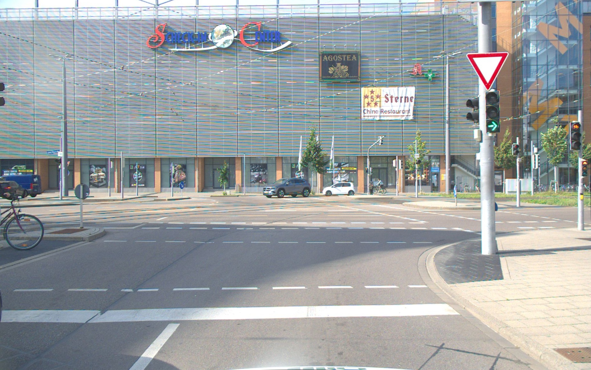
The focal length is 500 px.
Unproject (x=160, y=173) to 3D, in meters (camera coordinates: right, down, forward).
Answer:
(-18.51, -1.03, 65.73)

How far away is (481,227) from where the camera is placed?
1565 cm

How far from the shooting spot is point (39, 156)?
6597cm

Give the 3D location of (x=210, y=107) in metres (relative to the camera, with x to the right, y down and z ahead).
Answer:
(-11.85, -9.25, 65.17)

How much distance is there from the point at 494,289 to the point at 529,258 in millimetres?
2760

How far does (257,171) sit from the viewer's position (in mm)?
65537

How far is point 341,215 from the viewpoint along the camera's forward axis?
1953 centimetres

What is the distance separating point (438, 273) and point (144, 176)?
62.1 meters

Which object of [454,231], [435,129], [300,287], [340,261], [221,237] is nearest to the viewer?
[300,287]

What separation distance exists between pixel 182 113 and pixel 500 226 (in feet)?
179

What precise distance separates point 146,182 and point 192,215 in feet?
162

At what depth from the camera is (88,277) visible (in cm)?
762

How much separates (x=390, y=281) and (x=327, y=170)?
189 ft

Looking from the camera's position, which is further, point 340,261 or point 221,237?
point 221,237

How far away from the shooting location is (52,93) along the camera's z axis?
65416 millimetres

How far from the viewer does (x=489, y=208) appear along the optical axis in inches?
948

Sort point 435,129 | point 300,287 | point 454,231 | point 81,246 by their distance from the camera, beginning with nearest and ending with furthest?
point 300,287
point 81,246
point 454,231
point 435,129

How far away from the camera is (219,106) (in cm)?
6509

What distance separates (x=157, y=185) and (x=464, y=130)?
4138cm

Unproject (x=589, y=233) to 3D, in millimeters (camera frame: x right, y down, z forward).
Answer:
(7810, 1317, 13428)

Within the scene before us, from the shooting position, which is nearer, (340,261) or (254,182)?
(340,261)

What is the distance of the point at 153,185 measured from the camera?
65824 millimetres

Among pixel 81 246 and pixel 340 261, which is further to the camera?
pixel 81 246
